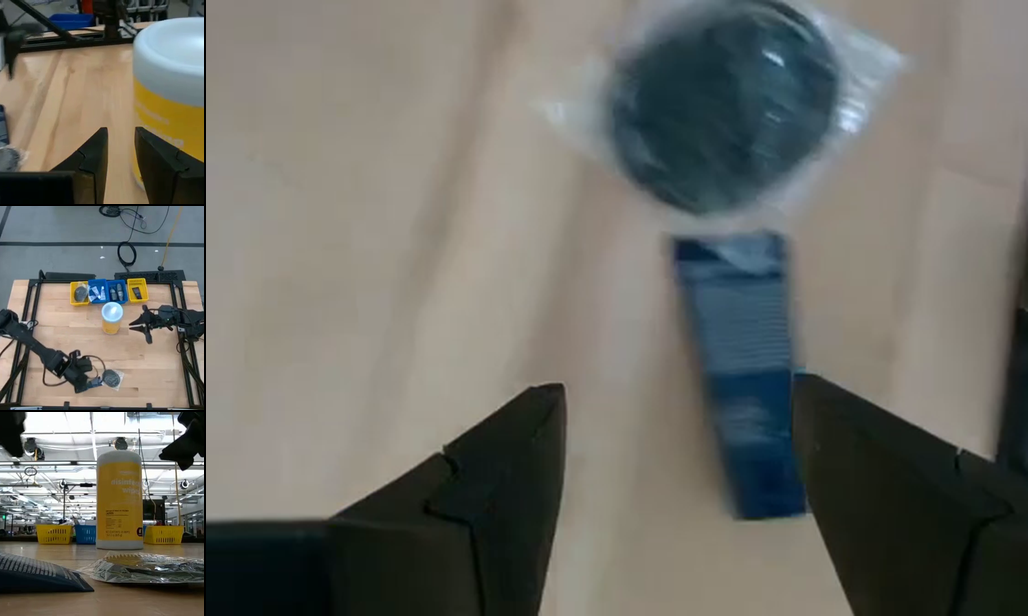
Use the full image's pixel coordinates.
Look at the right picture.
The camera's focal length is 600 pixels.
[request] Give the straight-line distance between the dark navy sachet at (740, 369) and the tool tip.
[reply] 9.9 cm.
